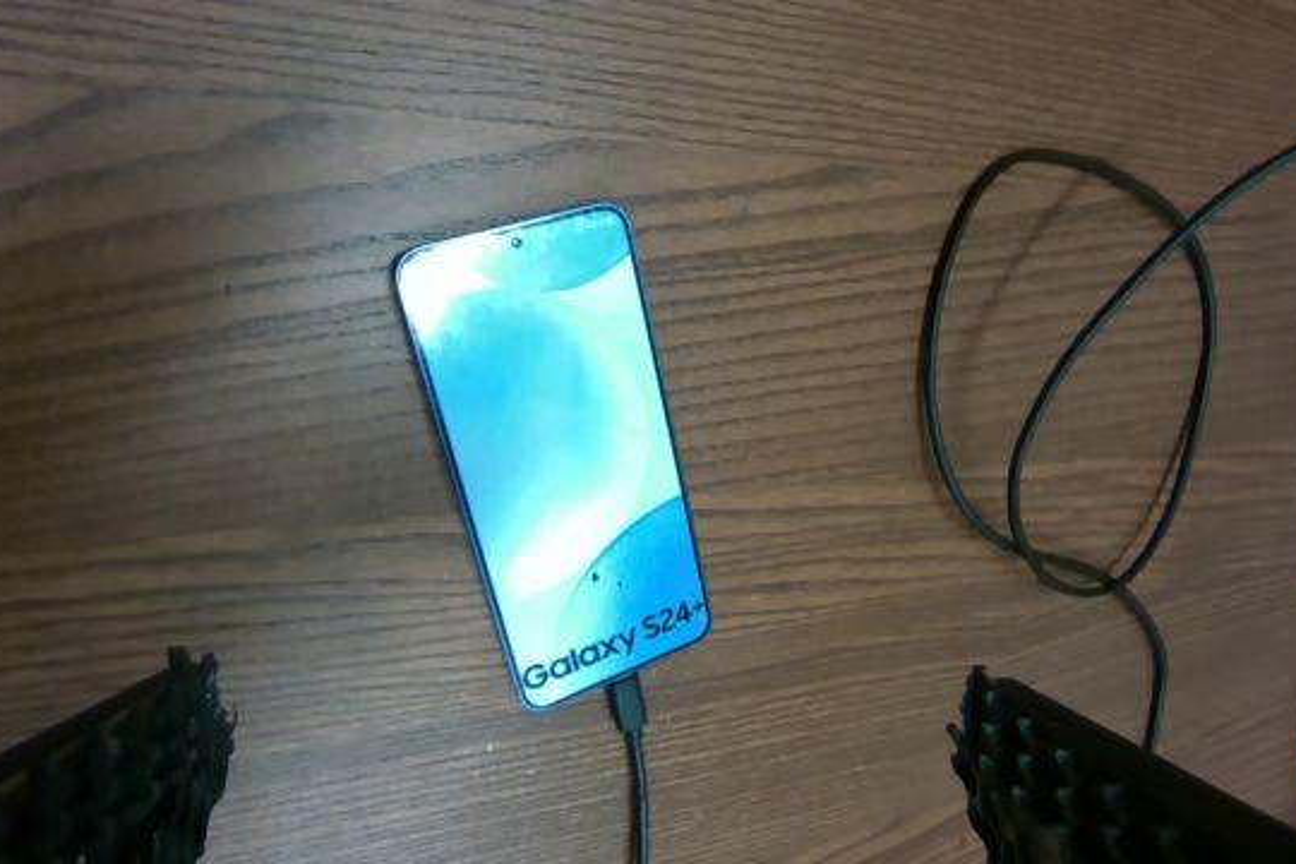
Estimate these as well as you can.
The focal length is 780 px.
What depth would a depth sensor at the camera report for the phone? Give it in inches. Approx. 9.3 inches.
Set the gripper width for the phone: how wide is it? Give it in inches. Approx. 2.9 inches.
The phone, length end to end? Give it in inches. Approx. 6.2 inches.
